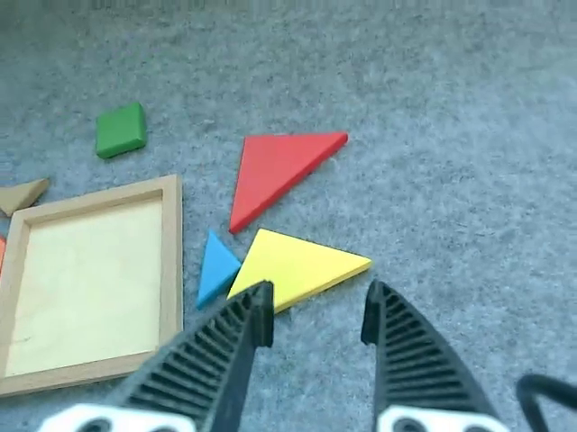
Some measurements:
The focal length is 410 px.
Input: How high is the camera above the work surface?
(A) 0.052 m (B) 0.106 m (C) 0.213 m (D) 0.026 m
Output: (C)
